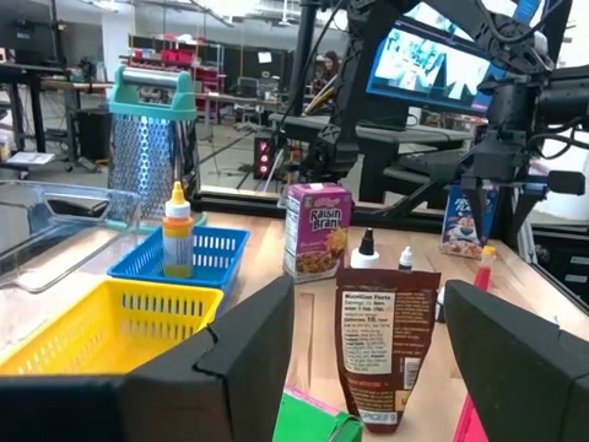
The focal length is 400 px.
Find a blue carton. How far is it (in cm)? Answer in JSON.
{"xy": [460, 244], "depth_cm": 74.3}
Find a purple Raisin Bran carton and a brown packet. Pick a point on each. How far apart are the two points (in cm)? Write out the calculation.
Purple Raisin Bran carton: at (319, 210), depth: about 53.9 cm
Brown packet: at (384, 306), depth: about 29.1 cm
Difference across the image: about 9.7 cm
Depth difference = 53.9 - 29.1 = 24.8 cm
Distance = sqrt(difference across the image^2 + depth difference^2) = sqrt(9.7^2 + 24.8^2) = 26.6 cm
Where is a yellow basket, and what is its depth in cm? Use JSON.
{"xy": [133, 318], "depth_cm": 36.3}
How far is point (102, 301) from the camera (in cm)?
34.8
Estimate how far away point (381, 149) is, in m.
1.179
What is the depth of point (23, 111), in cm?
328.1
